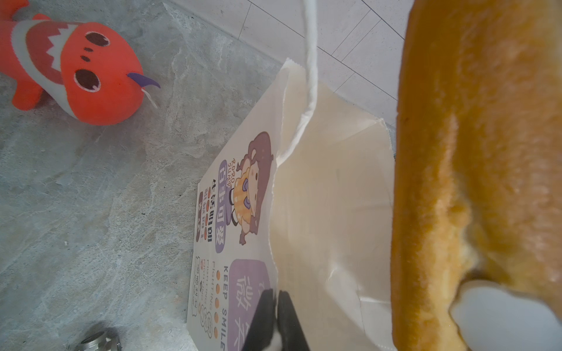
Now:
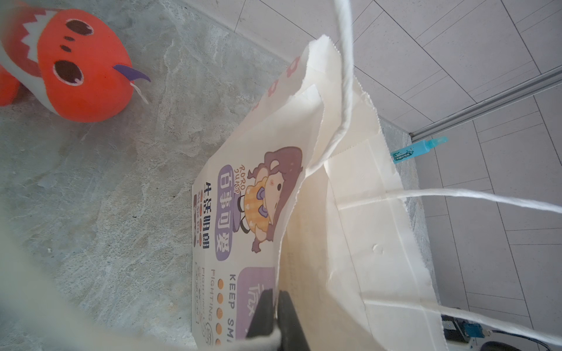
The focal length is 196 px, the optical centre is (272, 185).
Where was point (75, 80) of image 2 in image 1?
[93, 87]
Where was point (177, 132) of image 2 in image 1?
[184, 134]
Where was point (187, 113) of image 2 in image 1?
[193, 116]
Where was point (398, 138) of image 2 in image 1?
hidden
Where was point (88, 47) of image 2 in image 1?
[105, 57]
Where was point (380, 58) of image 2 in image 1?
[379, 64]
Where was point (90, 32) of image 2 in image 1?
[106, 43]
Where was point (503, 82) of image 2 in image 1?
hidden
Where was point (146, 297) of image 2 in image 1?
[154, 289]
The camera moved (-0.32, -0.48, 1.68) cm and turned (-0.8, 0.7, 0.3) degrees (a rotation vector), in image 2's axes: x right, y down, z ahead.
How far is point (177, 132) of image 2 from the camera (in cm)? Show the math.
Match in image 1: (184, 134)
Lens distortion: small
With the camera's turn undone = (184, 134) rotated by (0.8, -0.7, -0.3) degrees = (180, 131)
Disparity in x = 180 - 177 = 3 px, too small to triangulate
Depth ~ 34.6 cm
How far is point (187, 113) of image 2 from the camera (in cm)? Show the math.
Match in image 1: (193, 116)
Lens distortion: small
With the camera's turn undone = (193, 116) rotated by (0.8, -0.7, -0.3) degrees = (189, 113)
Disparity in x = 189 - 187 = 2 px, too small to triangulate
Depth ~ 36.4 cm
